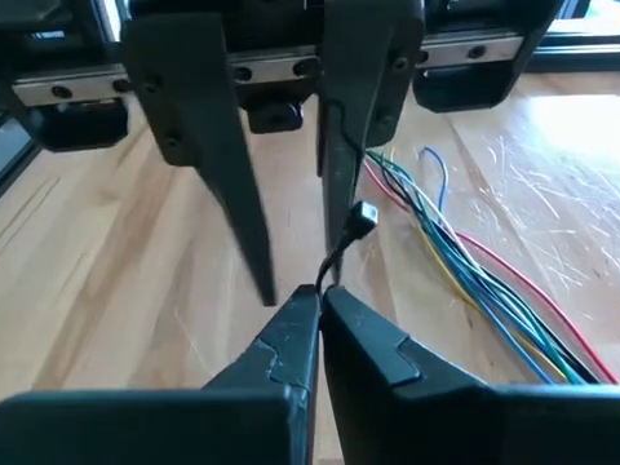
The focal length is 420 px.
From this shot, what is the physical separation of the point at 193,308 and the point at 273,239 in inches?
2.69

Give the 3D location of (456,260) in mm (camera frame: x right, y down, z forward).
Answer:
(83, 16, 246)

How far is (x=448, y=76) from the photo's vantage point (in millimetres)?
167

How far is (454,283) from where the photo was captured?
240 millimetres

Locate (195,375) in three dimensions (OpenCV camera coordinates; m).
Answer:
(-0.054, 0.067, 0.195)

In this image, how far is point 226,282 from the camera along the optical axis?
0.786ft

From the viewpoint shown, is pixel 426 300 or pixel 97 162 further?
pixel 97 162

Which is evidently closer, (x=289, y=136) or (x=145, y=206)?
(x=145, y=206)

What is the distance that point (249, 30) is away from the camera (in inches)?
4.88

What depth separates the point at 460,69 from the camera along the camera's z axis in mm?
165

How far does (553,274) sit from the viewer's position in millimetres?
245

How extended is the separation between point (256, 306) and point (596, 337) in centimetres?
17.1

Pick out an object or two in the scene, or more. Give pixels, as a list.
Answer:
- ziptie (346, 246)

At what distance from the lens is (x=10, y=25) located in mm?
109

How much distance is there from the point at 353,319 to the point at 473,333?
0.155 metres

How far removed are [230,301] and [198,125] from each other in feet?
0.439

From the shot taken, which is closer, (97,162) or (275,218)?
(275,218)

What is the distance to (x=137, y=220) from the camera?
282mm
